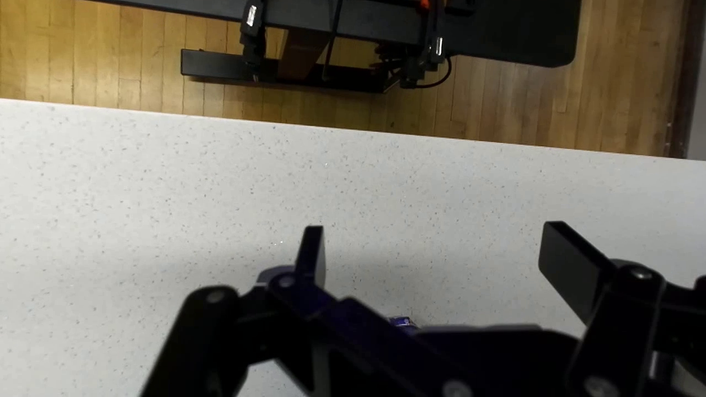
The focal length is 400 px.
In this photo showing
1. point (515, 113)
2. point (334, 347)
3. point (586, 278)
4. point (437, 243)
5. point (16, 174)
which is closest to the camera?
point (334, 347)

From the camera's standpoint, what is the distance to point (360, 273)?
18.94 inches

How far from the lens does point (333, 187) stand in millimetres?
461

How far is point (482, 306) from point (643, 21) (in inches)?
61.27

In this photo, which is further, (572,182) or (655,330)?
(572,182)

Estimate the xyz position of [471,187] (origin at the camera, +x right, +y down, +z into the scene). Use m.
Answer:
(0.144, -0.014, 0.504)

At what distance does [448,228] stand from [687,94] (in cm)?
157.1

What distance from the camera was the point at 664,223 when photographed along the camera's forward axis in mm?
580

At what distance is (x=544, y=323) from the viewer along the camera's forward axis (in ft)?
1.811

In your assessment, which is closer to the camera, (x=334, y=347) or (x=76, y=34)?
(x=334, y=347)

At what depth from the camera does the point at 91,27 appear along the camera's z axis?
1131 millimetres

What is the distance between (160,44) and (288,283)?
1.276 meters

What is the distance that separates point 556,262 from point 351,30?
1.239 ft

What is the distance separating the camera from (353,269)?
0.479 meters

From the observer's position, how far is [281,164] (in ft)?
1.458

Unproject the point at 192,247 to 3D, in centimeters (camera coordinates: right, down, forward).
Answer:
(-17.4, 5.2, 43.1)

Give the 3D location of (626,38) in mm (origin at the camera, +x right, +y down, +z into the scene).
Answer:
(996, -589, 1490)

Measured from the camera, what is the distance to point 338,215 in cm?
46.6

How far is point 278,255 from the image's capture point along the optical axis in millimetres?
453

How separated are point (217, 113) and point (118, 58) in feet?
0.994

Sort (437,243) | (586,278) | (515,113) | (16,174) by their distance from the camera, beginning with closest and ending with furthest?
(586,278) → (16,174) → (437,243) → (515,113)

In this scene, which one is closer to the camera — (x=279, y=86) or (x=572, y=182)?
(x=572, y=182)

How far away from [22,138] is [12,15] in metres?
1.027
